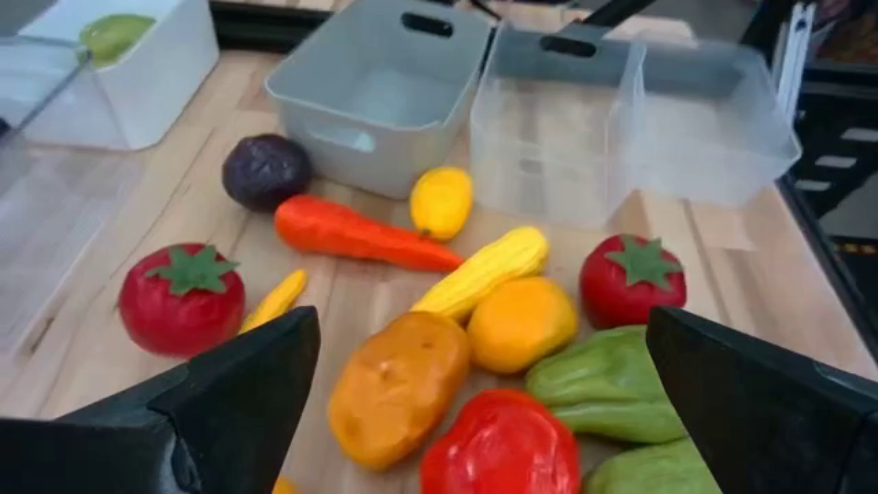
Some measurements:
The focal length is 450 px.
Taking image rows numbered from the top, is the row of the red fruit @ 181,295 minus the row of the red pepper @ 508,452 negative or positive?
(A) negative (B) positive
A

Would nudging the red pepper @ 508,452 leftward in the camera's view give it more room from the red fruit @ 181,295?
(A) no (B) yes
A

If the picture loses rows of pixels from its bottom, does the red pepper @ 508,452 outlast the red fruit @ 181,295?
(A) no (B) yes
A

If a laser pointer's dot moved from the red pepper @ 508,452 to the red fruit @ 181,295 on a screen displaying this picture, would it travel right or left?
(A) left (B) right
A

